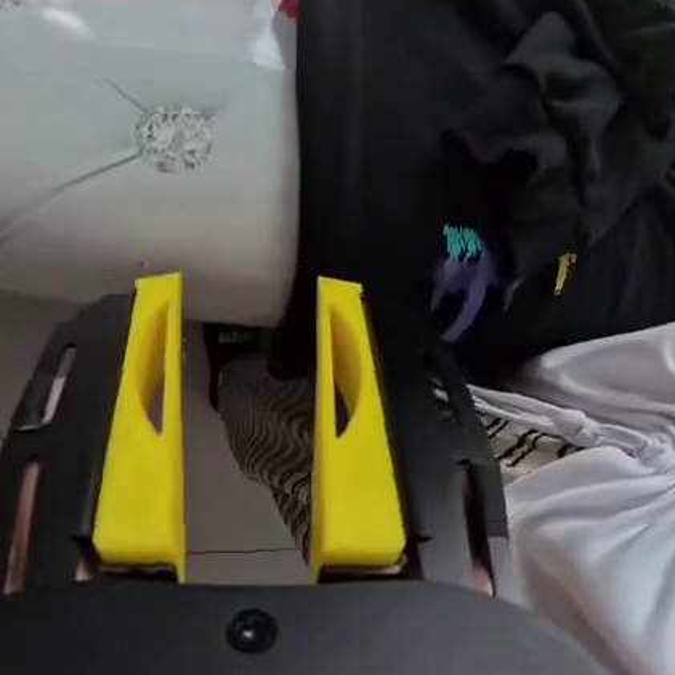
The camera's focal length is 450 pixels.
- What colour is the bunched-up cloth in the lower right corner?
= White
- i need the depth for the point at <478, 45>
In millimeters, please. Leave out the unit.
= 264
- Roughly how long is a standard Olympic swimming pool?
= 50 metres
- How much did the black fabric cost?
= The photo can't tell me that.
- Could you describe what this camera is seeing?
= A two-fingered gripper reaches in from the bottom of the view, towards a pale cushioned surface with a sparkly round button. Dark fabric lies beside it on the right, with rumpled white cloth below that. Some patterned fabric with wavy dark lines shows between the fingers.
